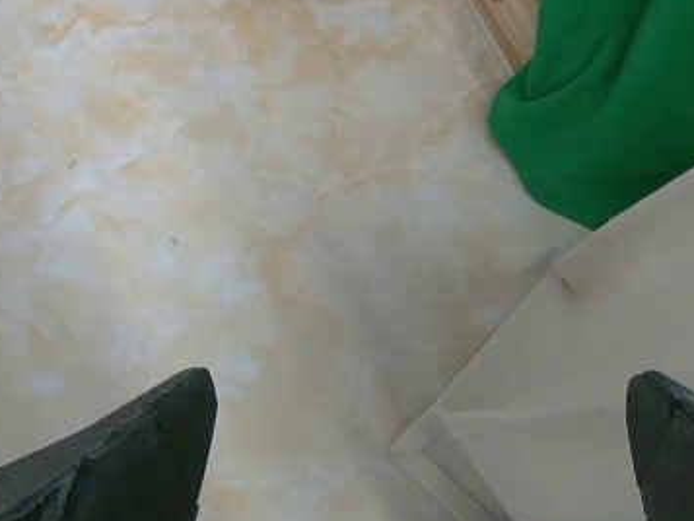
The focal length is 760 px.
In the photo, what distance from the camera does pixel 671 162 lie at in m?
0.383

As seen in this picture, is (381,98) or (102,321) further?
(381,98)

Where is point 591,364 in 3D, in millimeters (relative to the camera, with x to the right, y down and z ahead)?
(106, 45, 320)

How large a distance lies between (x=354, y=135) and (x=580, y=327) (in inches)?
6.00

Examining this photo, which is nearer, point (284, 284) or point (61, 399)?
point (61, 399)

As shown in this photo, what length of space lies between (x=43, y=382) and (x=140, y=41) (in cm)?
17.5

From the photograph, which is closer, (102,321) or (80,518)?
(80,518)

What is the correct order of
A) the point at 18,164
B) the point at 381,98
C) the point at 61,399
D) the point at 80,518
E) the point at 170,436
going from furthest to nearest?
1. the point at 381,98
2. the point at 18,164
3. the point at 61,399
4. the point at 170,436
5. the point at 80,518

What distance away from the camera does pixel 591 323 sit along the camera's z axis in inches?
13.61

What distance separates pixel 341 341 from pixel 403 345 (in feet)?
0.101

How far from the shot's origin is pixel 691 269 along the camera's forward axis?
281 millimetres

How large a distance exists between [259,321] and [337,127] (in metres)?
0.112

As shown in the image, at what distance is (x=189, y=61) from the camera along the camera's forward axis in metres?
0.397

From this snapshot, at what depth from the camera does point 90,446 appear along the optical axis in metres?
0.107

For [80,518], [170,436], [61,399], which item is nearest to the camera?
[80,518]

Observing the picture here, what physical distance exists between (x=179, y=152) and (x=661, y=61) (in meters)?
0.234

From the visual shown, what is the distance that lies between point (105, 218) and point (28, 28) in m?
0.105

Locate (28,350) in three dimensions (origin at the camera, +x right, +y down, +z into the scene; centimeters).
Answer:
(-13.6, 3.9, 33.7)

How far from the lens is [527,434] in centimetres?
25.7

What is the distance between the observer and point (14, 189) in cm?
35.8

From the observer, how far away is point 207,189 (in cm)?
37.7

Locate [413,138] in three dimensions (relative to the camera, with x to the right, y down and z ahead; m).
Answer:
(0.036, -0.065, 0.409)

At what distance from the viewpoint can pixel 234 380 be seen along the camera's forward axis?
1.146ft
